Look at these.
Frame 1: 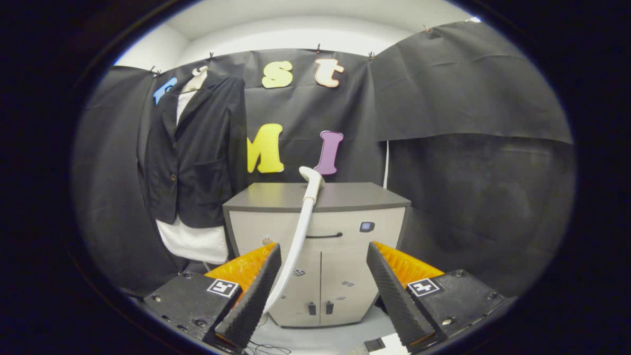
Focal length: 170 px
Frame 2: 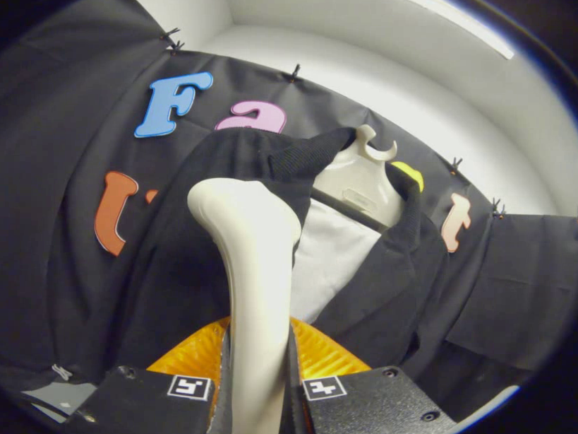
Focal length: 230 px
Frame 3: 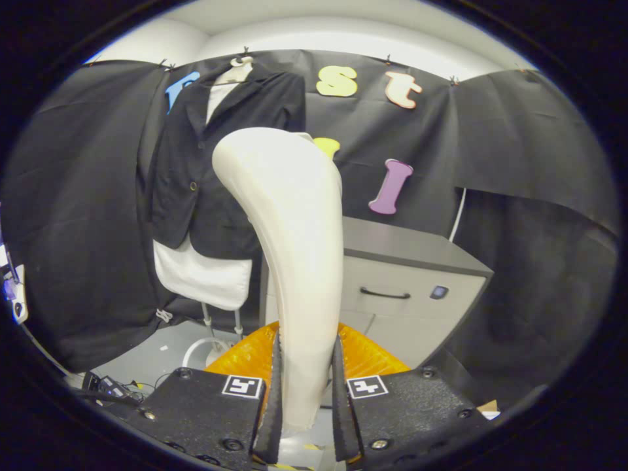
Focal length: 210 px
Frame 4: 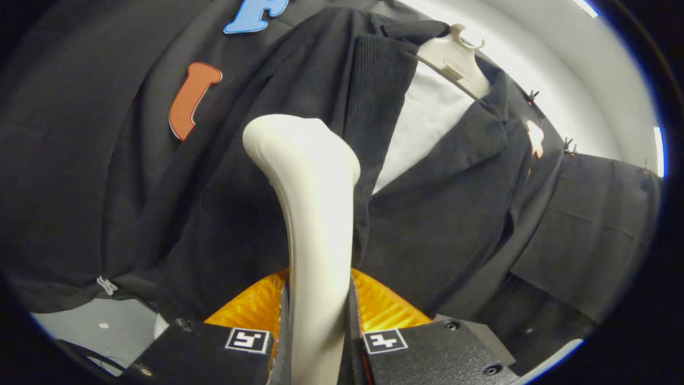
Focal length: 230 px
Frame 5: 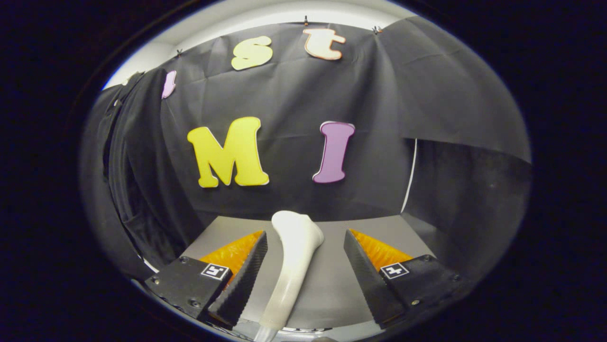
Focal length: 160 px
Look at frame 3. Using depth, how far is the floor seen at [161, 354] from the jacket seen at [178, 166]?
55.1 in
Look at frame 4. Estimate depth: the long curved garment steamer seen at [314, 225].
4.5 in
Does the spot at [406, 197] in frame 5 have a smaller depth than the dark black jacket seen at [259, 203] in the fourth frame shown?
No
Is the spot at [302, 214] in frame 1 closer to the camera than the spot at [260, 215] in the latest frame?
Yes
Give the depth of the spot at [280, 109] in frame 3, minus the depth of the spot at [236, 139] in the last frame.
-3.8 in
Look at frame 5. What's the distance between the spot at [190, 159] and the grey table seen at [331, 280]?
28.2 in
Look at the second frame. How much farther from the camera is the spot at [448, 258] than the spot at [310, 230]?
2.1 in
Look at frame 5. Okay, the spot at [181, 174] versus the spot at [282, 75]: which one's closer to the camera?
The spot at [282, 75]
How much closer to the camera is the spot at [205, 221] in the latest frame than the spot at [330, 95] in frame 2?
5.6 in
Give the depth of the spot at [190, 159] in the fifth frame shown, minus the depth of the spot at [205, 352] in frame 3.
-20.1 in
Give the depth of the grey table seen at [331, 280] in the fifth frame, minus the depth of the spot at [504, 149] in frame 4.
-2.2 in
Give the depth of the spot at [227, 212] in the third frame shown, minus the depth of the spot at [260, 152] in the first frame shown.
-17.1 in
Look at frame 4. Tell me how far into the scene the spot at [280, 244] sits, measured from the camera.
8.2 in
